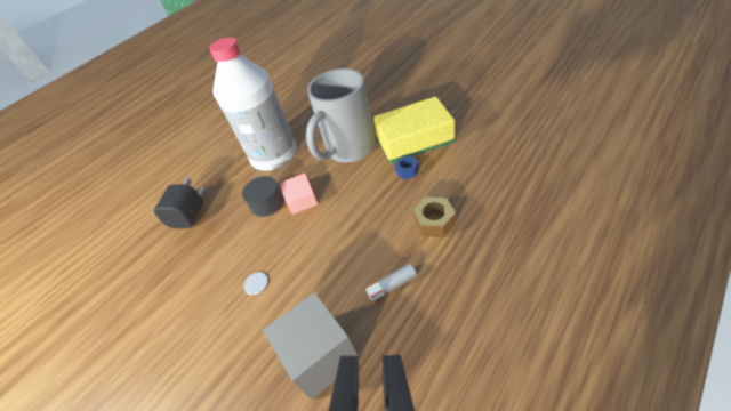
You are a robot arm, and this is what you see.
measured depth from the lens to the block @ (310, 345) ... 0.306 m.
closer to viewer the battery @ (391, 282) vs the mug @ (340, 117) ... The battery.
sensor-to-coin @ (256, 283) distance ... 0.413 m.
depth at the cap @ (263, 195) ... 0.461 m.
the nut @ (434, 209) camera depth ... 0.428 m.
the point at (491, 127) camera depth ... 0.511 m.
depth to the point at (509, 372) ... 0.317 m.
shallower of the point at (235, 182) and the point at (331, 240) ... The point at (331, 240).
